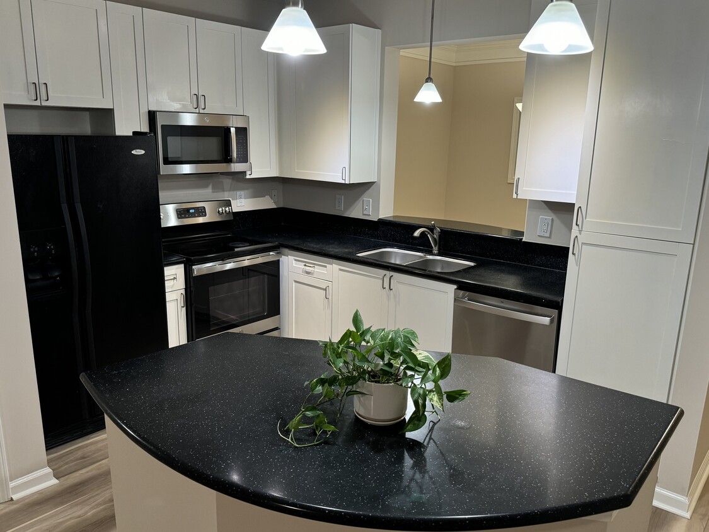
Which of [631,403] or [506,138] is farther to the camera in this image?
[506,138]

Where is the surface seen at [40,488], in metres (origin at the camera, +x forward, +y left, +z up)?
(2.57, 1.48, -1.05)

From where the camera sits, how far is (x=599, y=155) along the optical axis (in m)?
2.42

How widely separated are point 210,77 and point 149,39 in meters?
0.46

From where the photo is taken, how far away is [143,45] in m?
3.27

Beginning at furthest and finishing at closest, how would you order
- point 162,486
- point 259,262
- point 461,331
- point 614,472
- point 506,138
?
point 506,138
point 259,262
point 461,331
point 162,486
point 614,472

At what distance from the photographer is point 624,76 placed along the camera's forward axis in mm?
2305

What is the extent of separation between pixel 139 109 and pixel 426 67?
3.32 meters

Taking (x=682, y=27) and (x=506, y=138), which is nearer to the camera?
(x=682, y=27)

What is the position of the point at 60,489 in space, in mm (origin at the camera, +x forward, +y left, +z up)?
(2576, 1389, -1057)

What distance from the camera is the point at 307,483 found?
118 cm

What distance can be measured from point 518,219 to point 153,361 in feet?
16.2

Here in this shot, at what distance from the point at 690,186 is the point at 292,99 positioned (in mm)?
2728

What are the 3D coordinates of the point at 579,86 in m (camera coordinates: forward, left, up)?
(2.70, -1.11, 0.89)

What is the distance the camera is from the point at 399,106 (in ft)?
18.0

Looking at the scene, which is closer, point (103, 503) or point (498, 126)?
point (103, 503)

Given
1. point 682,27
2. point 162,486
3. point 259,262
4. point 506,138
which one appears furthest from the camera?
point 506,138

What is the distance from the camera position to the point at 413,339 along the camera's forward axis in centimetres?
140

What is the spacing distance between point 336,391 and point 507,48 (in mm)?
5076

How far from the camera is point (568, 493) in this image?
45.5 inches

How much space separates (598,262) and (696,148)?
611mm

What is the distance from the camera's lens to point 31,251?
104 inches

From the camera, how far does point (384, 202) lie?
4043 mm
